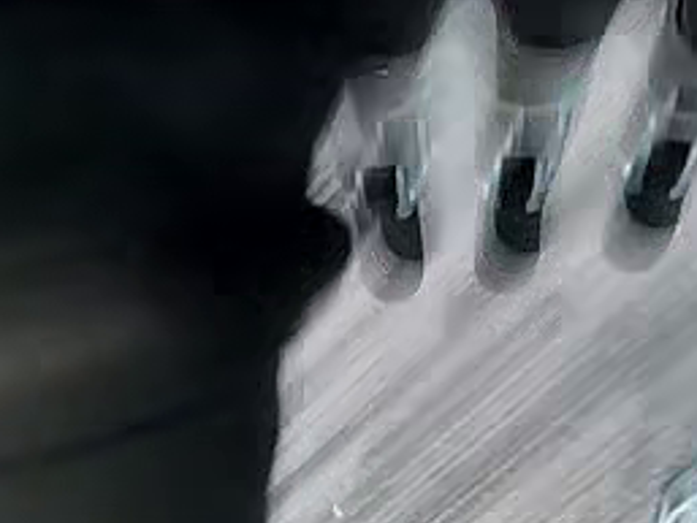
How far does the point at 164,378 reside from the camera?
0.175ft

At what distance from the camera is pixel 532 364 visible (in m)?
0.584

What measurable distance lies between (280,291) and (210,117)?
1.5 centimetres

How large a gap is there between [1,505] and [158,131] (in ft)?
0.089

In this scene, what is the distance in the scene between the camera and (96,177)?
0.149 feet

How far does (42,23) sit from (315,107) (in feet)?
0.052

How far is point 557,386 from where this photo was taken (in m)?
0.573

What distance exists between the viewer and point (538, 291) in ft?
1.933

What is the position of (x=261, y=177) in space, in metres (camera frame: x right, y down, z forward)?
(-0.005, -0.005, 0.051)

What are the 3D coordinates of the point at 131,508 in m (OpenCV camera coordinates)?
(-0.015, 0.017, 0.057)

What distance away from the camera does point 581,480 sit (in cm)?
55.4

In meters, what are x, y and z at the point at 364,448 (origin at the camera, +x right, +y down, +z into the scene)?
(0.013, 0.152, 0.656)

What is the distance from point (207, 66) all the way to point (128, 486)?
0.096ft

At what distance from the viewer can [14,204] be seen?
4.4 cm

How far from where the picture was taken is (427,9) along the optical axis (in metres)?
0.057

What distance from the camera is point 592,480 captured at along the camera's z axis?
0.550 meters
